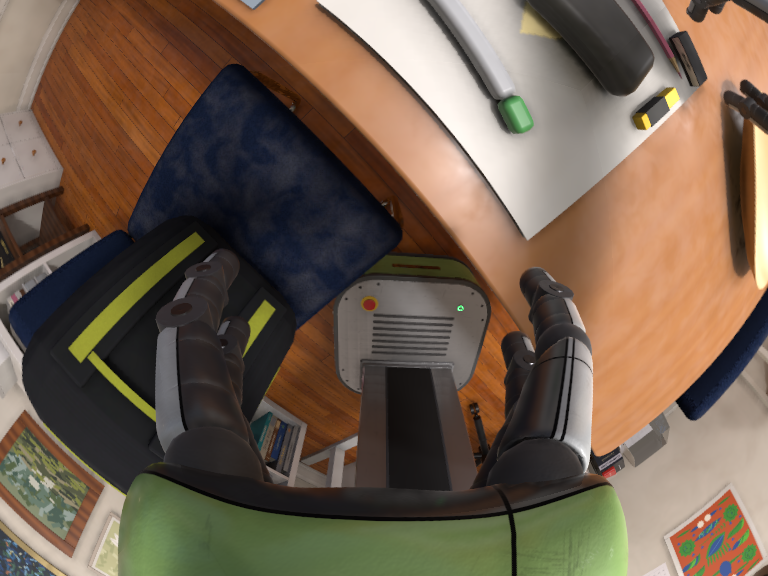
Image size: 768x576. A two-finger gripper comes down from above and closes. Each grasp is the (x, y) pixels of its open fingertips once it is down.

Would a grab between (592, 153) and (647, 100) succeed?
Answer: No

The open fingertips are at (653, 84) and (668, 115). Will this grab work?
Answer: Yes

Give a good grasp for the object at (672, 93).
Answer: [[645, 88], [661, 126]]

